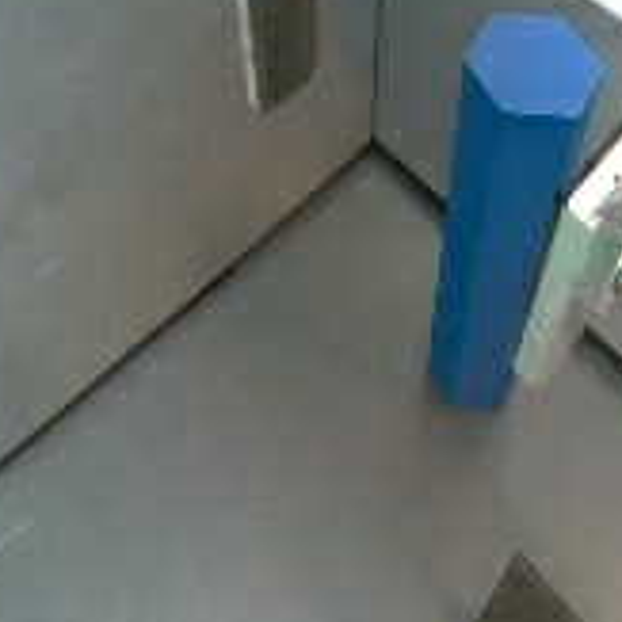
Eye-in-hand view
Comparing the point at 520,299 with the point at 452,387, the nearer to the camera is the point at 520,299.
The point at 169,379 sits 33.8 cm from the camera.
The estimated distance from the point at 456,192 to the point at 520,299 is 4.8 cm.
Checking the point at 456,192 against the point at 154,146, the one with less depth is the point at 456,192.
